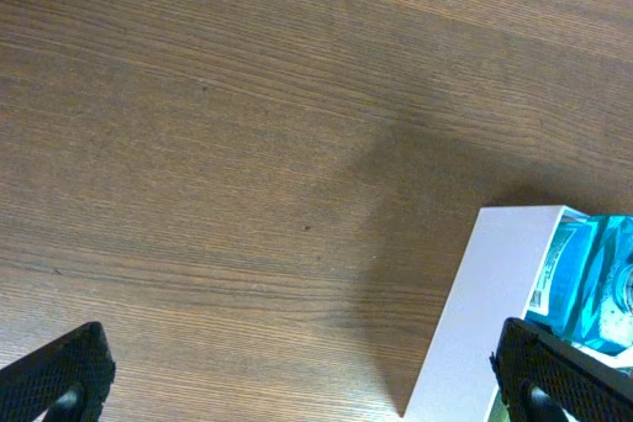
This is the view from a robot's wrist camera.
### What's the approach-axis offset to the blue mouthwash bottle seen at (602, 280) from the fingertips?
Looks like 10.1 centimetres.

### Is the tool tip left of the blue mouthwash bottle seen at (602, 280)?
Yes.

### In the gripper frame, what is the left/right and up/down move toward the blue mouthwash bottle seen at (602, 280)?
It's 15.9 centimetres right and 6.0 centimetres down in the gripper's frame.

